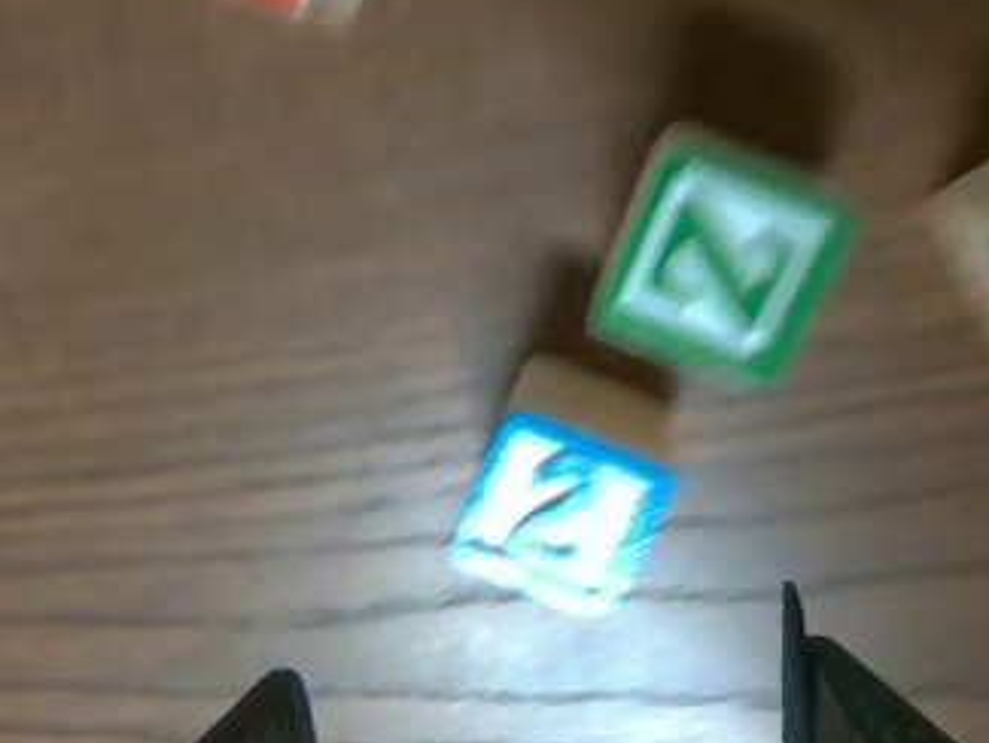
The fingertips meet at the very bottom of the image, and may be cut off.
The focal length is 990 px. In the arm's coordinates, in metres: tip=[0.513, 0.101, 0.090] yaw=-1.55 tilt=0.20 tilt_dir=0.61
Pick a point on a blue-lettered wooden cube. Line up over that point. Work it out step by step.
Blue-lettered wooden cube: at (564, 519)
Spot straight below the gripper: (570, 484)
Gap right in the picture: about -0.001 m
Gap up in the picture: about -0.007 m
Picture right, in the arm's axes = (cos(yaw), sin(yaw)) = (cos(-1.55), sin(-1.55)) = (0.021, -1.000)
Picture up, in the arm's axes = (-sin(yaw), cos(yaw)) = (1.000, 0.021)
Move = gap right * picture right + gap up * picture up = -0.001 * (0.021, -1.000) + (-0.007) * (1.000, 0.021) = (-0.007, 0.001) m
Target = tip + move = (0.513, 0.101) + (-0.007, 0.001) = (0.506, 0.102) m
Length of the move = sqrt((-0.007)^2 + 0.001^2) = 0.007 m
Lined up to begin with (within 0.02 m)? 0.007 < 0.02, so yes
